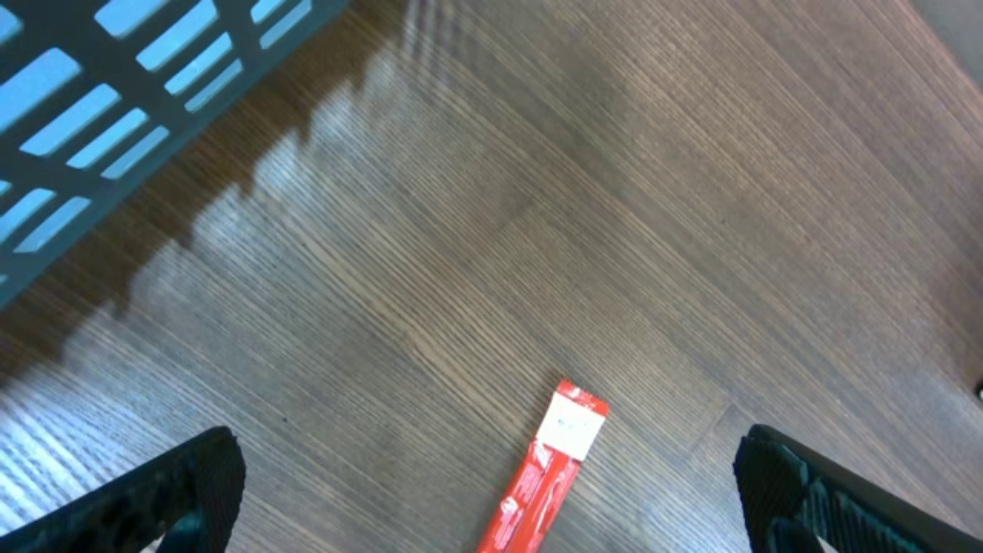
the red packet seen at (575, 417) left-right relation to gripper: right
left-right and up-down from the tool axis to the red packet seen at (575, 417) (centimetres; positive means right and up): 4.3, -10.4
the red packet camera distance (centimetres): 25.5
